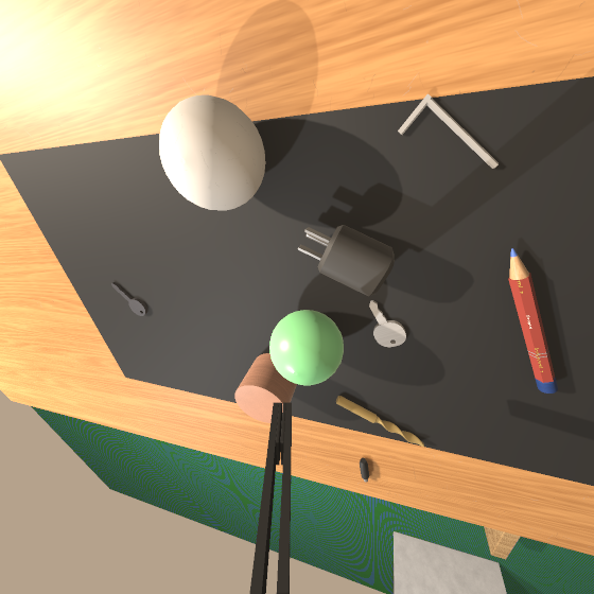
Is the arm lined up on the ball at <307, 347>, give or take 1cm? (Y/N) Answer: N
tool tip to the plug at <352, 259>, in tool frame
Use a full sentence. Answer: To land the fingertips on the plug at <352, 259>, translate the gripper 4.1cm right, 8.6cm up and 2.2cm forward.
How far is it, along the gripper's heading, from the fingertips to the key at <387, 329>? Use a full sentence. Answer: Along the gripper's pointing direction, the key at <387, 329> lies ahead of the fingertips by 5.8cm.
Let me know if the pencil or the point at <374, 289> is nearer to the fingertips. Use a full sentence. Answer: When the pencil and the point at <374, 289> are compared by distance to the fingertips, the closer is the point at <374, 289>.
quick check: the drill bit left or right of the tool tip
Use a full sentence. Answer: With the gripper as reference, the drill bit sits to the right.
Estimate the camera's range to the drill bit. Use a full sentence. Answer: The range from the camera to the drill bit is 24.8cm.
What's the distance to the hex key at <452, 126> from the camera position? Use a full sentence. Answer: The hex key at <452, 126> is at a depth of 12.8cm.
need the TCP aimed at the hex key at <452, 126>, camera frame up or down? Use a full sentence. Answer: In image space, the end effector points at the hex key at <452, 126> after moving up.
